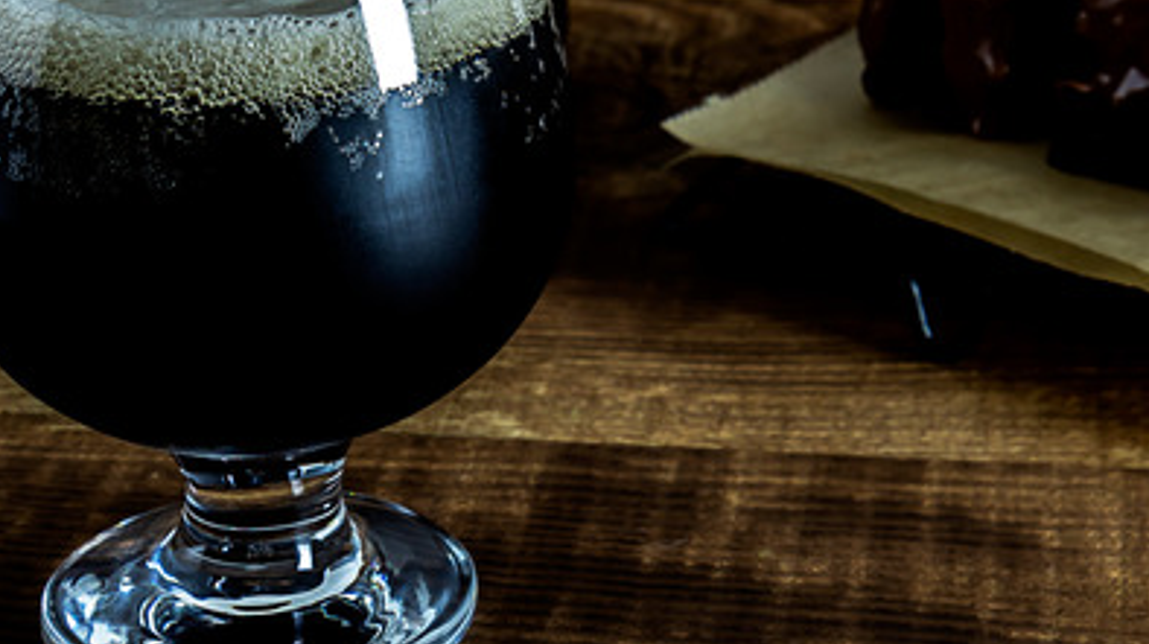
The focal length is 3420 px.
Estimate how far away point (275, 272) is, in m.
0.48
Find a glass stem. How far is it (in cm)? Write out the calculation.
Position in the image: (263, 531)
Edge pixels: (164, 549), (351, 520)
Apparent span = √((351 - 164)² + (549 - 520)²) = 189 px
Actual span ≈ 2.8 cm
Distance = focal length × actual span / apparent span = 3420 × 2.8 / 189 = 50.7 cm
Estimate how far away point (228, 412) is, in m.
0.49
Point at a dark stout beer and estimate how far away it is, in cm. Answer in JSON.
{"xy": [255, 158], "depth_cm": 47.4}
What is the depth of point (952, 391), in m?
0.59
